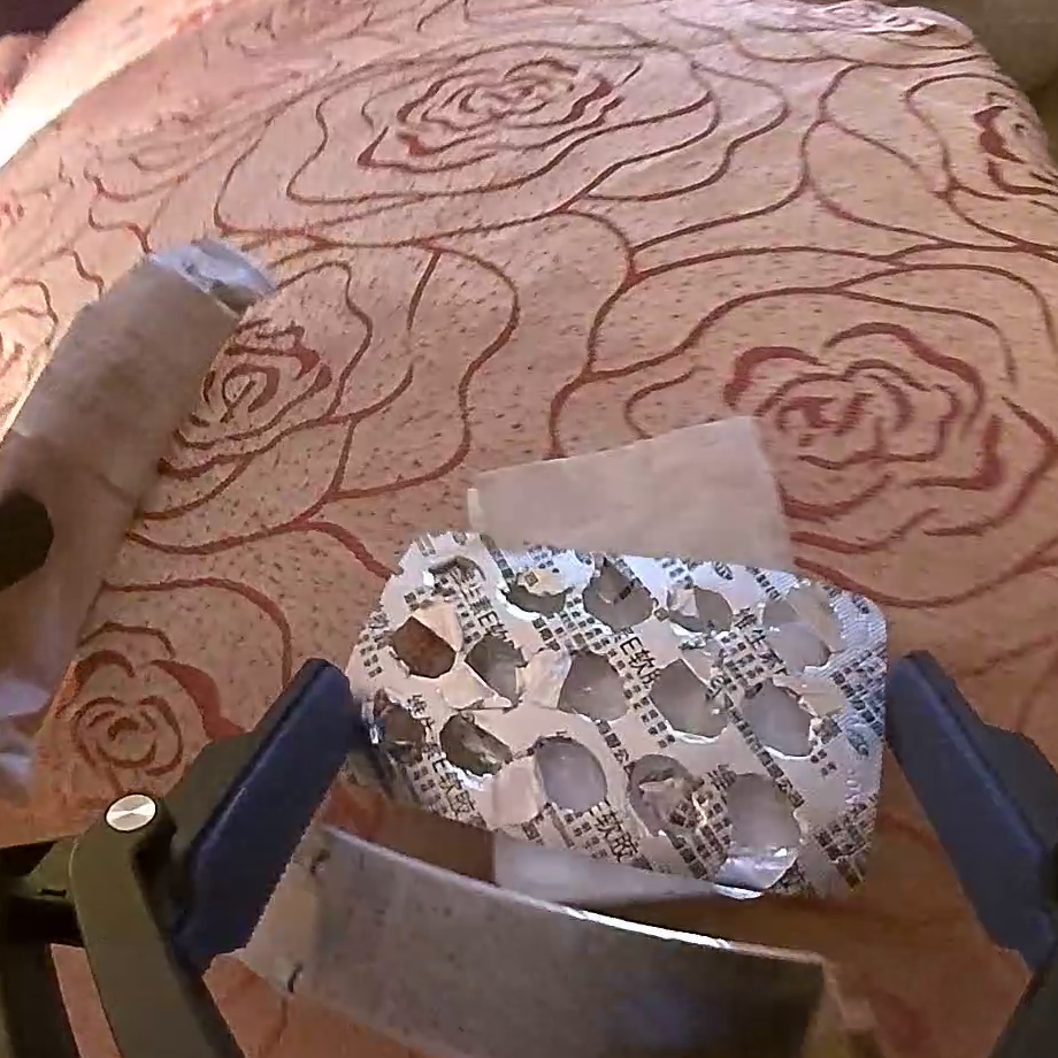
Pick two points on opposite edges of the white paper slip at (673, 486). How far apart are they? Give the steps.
Physical size: about 5.9 cm
Edges: (481, 473), (779, 494)
Apparent size = sqrt((779 - 481)^2 + (494 - 473)^2) = 299 px
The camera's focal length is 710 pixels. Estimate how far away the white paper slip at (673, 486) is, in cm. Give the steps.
Depth = focal length * physical size / apparent size = 710 * 5.9 / 299 = 14.0 cm
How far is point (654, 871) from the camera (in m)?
0.096
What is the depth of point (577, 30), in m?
0.222
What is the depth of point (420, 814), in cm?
12.1
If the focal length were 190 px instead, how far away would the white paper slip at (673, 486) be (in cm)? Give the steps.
Depth = focal length * physical size / apparent size = 190 * 5.9 / 299 = 3.7 cm
